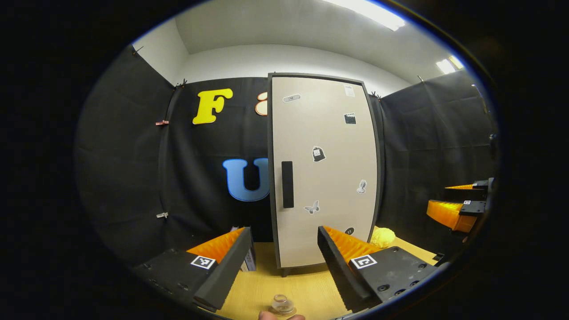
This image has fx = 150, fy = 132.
**Is the spot at (202,80) in front of the spot at (313,130), as seen from the camera? Answer yes or no.**
No

**the depth at the spot at (312,71), in millimetres?**
1033 millimeters

**Can you estimate how far the spot at (313,130) is from the spot at (376,154), in millimetres?**
266 millimeters

**2000 millimeters — is the spot at (246,212) closer than that to the camera? Answer yes or no.**
Yes

**The spot at (389,206): less than 400 millimeters from camera? Answer yes or no.**
No

**How long would a straight line from the spot at (312,71) to the spot at (202,80) be, in millimetres?**
967 millimeters

